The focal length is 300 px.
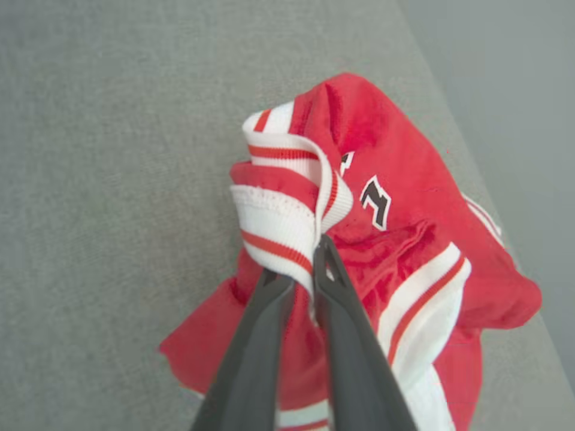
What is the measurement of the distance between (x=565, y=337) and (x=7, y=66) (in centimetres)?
71.0

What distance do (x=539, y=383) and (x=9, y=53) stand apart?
493mm

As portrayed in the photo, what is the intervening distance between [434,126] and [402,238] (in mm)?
211

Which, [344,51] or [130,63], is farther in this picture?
[344,51]

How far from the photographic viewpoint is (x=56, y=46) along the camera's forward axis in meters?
0.19

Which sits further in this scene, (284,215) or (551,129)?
(551,129)

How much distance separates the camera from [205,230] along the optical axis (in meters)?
0.19

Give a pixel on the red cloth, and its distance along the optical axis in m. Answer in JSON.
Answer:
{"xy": [407, 197], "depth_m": 0.141}

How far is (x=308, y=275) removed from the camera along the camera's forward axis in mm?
83

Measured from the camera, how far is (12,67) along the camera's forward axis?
17.7 cm

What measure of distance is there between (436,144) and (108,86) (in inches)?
10.83

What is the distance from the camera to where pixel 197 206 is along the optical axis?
0.19m

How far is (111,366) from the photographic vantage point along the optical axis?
159 millimetres

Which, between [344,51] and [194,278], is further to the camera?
[344,51]

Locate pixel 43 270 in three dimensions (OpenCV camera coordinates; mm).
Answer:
(-134, 31, 160)

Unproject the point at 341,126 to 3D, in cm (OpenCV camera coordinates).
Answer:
(2.2, -3.8, 12.3)

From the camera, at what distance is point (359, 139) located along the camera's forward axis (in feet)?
0.44

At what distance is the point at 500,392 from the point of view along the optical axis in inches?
9.39
